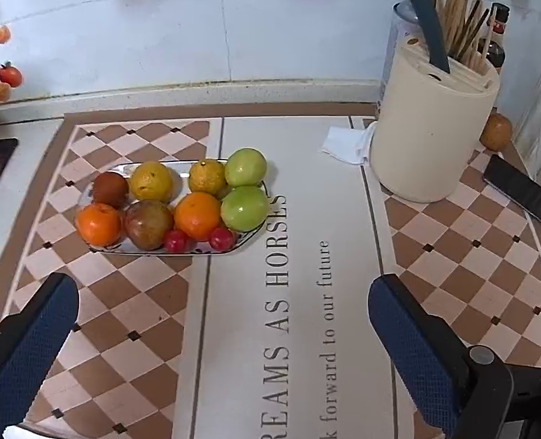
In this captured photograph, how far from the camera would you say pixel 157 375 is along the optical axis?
385 mm

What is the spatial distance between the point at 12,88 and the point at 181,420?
682mm

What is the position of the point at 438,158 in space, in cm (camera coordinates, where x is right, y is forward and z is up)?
(22.4, 44.5, 7.3)

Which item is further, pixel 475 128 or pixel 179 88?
pixel 179 88

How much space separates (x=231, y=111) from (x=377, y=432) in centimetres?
54.8

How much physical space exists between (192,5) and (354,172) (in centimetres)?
36.0

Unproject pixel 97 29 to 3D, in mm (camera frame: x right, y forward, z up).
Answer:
(-282, 498, 310)

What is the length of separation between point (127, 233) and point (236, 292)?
0.504ft

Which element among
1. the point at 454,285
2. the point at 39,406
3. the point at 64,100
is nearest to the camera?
the point at 39,406

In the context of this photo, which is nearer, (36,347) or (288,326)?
(36,347)

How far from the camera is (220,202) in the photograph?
497mm

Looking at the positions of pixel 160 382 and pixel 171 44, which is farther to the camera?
pixel 171 44

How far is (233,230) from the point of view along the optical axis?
0.451 m

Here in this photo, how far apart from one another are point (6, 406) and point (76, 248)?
0.465 metres

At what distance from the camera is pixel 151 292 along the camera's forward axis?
0.444 metres

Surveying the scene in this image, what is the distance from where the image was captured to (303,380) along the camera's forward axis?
38.8 cm

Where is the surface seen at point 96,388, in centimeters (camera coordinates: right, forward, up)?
(-19.7, 36.9, -20.9)

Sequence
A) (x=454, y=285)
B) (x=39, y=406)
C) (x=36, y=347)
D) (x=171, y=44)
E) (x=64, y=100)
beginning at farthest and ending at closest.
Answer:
(x=64, y=100) > (x=171, y=44) > (x=454, y=285) > (x=39, y=406) > (x=36, y=347)

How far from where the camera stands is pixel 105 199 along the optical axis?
0.468 m

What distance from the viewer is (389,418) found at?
1.177ft

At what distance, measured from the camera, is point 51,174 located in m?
0.550

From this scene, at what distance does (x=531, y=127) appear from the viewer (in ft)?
1.869

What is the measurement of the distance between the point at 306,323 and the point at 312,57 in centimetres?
42.2
